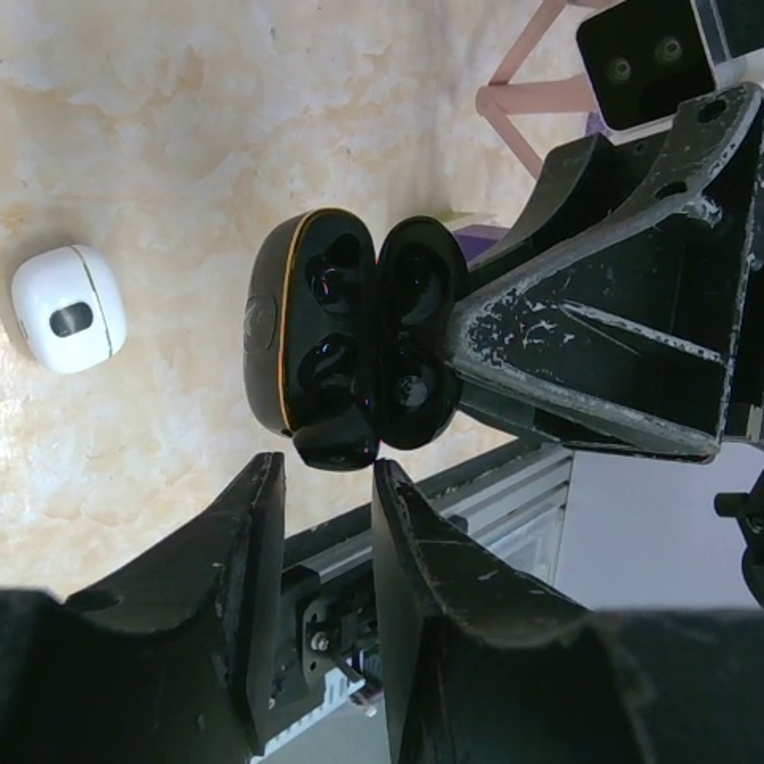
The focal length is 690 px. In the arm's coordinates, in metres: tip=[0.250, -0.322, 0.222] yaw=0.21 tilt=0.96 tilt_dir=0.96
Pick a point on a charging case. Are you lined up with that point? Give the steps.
Charging case: pixel (64, 287)
Spot straight below the gripper: (318, 470)
Offset right in the picture ~ 0.033 m, after correcting for the viewing angle (in raw pixels, the point is left of the landing spot)
Offset up in the picture ~ 0.019 m
Picture right, in the arm's axes = (cos(yaw), sin(yaw)) = (cos(0.21), sin(0.21)) = (0.978, 0.208)
Picture up, in the arm's axes = (-sin(yaw), cos(yaw)) = (-0.208, 0.978)
Move = offset right * picture right + offset up * picture up = 0.033 * (0.978, 0.208) + 0.019 * (-0.208, 0.978) = (0.028, 0.025) m
Target = tip + move = (0.250, -0.322) + (0.028, 0.025) = (0.278, -0.297) m
Length of the move = sqrt(0.028**2 + 0.025**2) = 0.038 m
Lined up (within 0.02 m)? 0.038 >= 0.02, so no
